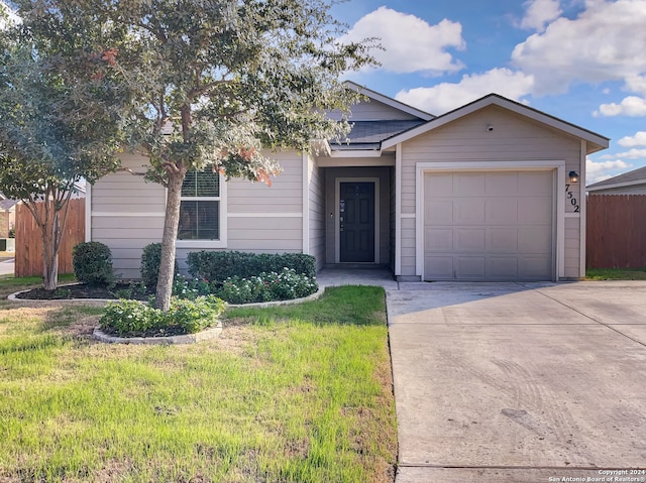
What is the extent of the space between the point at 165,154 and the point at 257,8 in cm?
180

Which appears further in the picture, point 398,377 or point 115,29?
point 115,29

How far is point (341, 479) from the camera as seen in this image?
7.21ft

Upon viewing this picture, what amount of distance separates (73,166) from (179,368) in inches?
107

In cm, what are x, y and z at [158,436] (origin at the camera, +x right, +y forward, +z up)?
(-94, 256, -111)

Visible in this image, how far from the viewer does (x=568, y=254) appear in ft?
29.5

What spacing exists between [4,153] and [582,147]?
31.4 ft

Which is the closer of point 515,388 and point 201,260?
point 515,388

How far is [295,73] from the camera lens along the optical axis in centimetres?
500

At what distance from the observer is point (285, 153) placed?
8836 mm

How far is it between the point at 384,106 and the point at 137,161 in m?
6.80

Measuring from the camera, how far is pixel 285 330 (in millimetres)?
5004

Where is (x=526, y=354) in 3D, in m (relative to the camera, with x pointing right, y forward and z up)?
(1.94, 4.29, -1.08)

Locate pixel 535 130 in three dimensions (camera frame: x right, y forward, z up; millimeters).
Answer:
(4210, 8898, 2200)

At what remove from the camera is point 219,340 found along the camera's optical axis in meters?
4.66

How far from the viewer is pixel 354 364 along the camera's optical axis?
12.5ft

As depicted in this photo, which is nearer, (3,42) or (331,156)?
(3,42)

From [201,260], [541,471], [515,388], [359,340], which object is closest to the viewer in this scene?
[541,471]

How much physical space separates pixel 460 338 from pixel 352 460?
2.85 meters

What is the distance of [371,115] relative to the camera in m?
12.5

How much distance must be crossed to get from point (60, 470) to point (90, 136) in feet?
11.7

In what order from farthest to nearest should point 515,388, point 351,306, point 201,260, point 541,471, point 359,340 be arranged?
point 201,260 > point 351,306 > point 359,340 > point 515,388 > point 541,471

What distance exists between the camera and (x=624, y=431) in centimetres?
274
